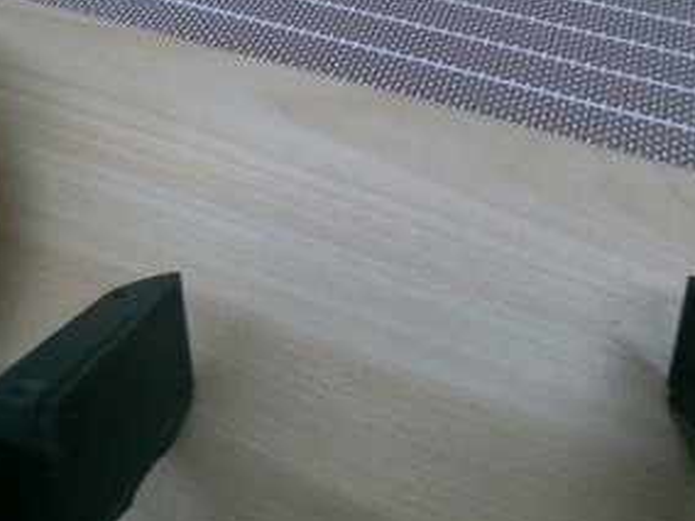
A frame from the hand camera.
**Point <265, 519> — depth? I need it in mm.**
About 90 millimetres.

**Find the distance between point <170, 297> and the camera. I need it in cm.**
About 7.8 centimetres.

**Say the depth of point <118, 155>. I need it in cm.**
About 12.8 centimetres.

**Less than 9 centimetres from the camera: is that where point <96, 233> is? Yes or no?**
No.

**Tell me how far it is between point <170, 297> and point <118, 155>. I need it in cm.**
About 6.4 centimetres.

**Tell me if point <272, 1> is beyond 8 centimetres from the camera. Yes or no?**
Yes.

